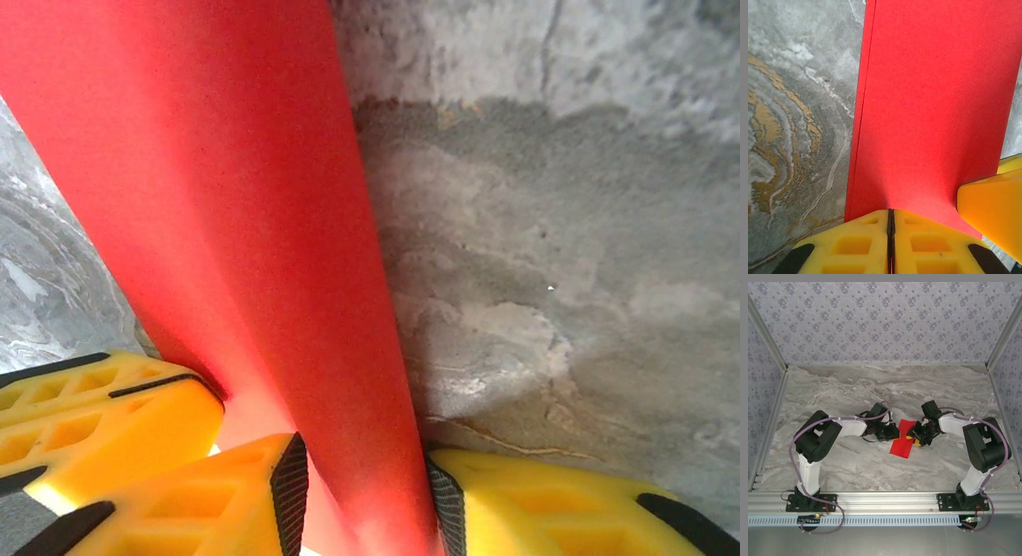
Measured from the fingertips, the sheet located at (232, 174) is 6.9 centimetres away.
